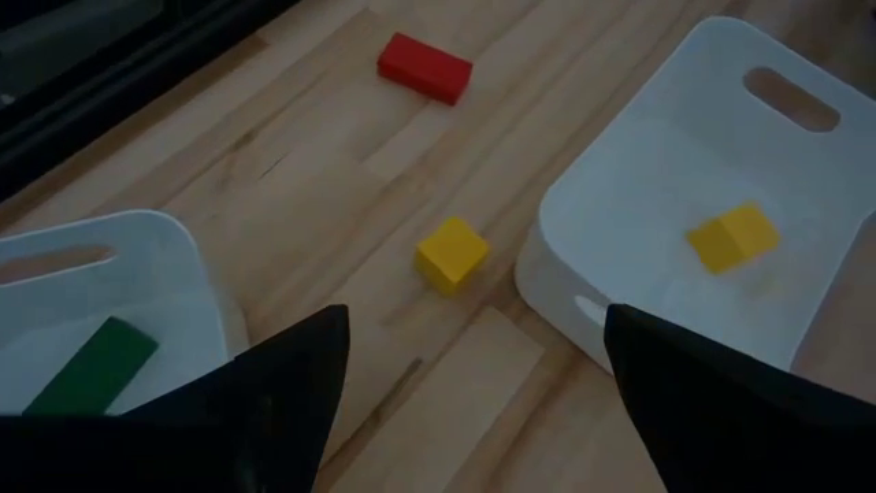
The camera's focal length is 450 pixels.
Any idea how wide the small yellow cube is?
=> 3.8cm
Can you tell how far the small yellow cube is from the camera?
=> 23.9cm
